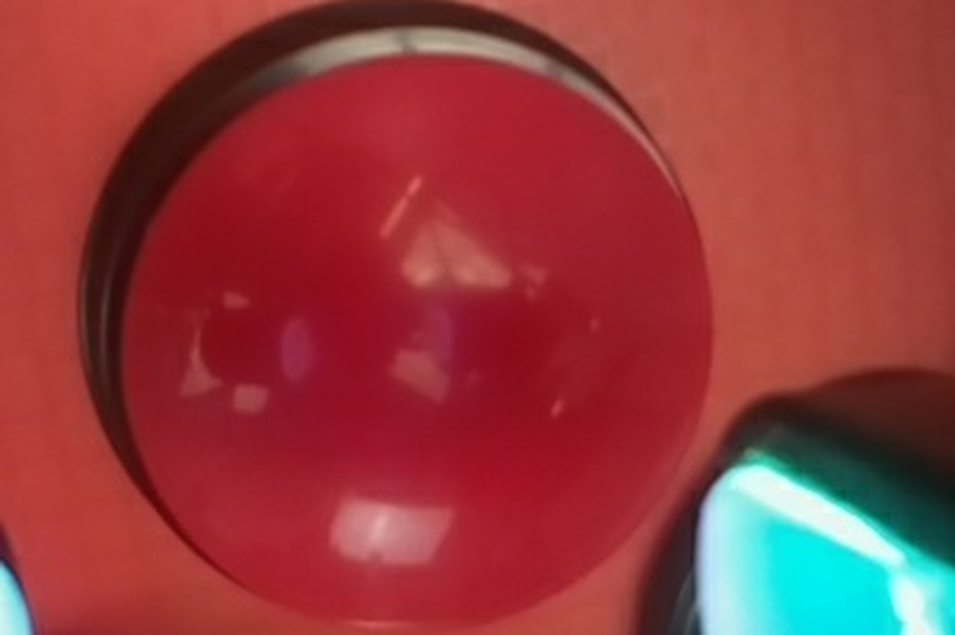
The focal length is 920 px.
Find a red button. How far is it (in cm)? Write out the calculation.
Pixel: (407, 396)
Endpoints: (124, 330), (708, 344)
Apparent size = √((708 − 124)² + (344 − 330)²) = 584 px
True size ≈ 6.9 cm
Depth = focal length × true size ÷ apparent size = 920 × 6.9 ÷ 584 = 10.9 cm
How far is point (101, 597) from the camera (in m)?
0.138
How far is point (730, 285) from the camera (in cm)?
14.6
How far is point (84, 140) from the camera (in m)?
0.129
